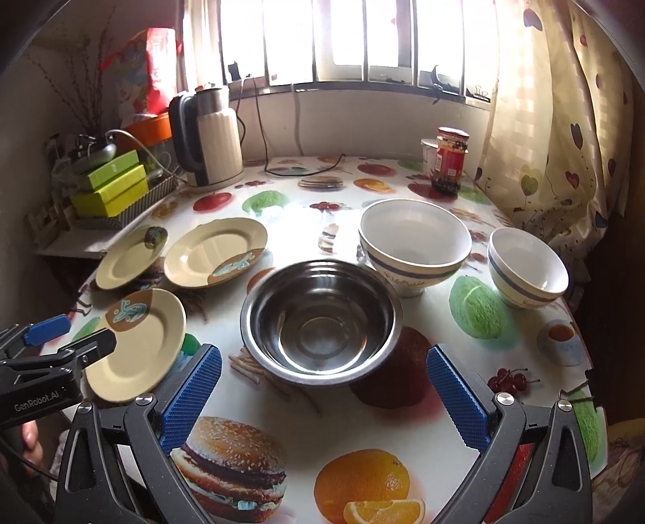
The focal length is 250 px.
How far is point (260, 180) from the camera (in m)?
0.489
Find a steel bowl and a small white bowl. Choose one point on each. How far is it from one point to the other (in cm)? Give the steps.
Steel bowl: at (319, 323), depth ~ 22.5 cm
Small white bowl: at (415, 242), depth ~ 26.1 cm
Gap in the image plane ~ 13.3 cm
Depth gap = 26.1 - 22.5 = 3.6 cm
Total distance = sqrt(gap in the image plane**2 + depth gap**2) = sqrt(13.3**2 + 3.6**2) = 13.8 cm
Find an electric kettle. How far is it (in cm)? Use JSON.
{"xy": [202, 119], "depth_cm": 39.1}
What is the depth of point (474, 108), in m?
0.507
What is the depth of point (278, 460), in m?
0.130
